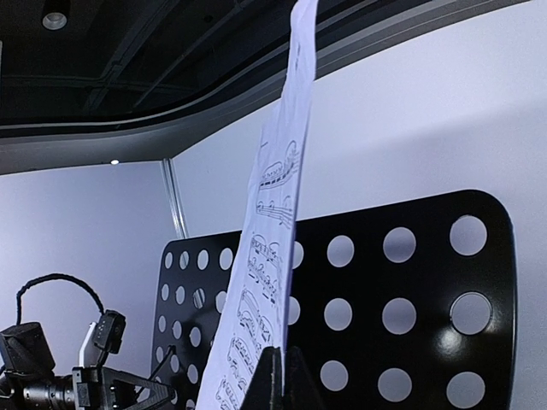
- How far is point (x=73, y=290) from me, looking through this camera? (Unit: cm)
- 61 cm
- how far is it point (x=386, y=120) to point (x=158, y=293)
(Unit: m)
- 0.45 m
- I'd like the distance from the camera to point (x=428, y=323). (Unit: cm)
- 14 cm
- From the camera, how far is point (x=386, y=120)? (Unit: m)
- 0.46 m
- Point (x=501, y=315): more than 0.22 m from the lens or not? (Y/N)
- N
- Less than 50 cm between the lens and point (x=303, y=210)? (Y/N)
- N
